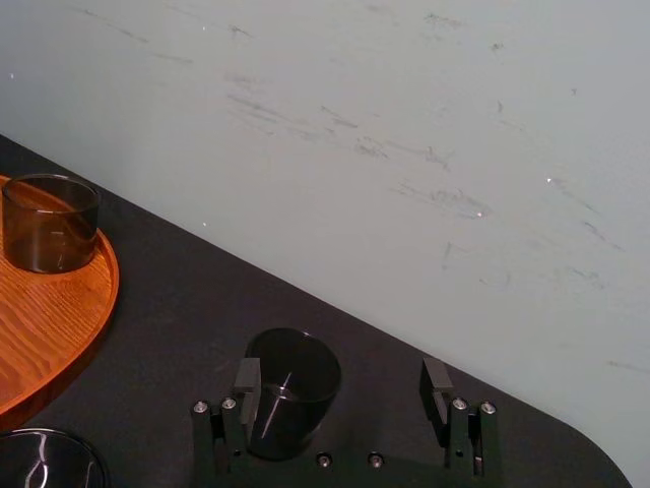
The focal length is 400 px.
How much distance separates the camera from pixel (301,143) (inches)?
16
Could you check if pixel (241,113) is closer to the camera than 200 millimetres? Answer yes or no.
No
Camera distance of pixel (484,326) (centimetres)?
41
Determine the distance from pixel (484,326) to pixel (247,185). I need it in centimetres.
29
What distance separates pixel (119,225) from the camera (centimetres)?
43
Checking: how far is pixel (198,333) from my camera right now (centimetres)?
33
